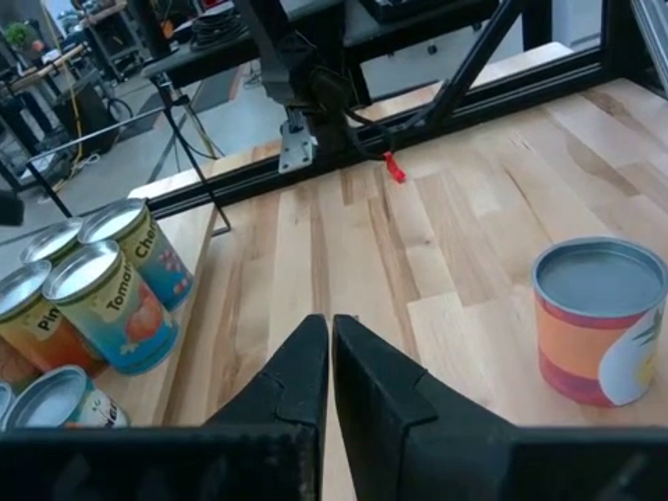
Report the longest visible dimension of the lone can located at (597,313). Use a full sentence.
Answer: End to end, the lone can located at (597,313) spans about 10.4 cm.
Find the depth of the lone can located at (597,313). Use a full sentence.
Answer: The distance between the lens and the lone can located at (597,313) is 24.1 cm.
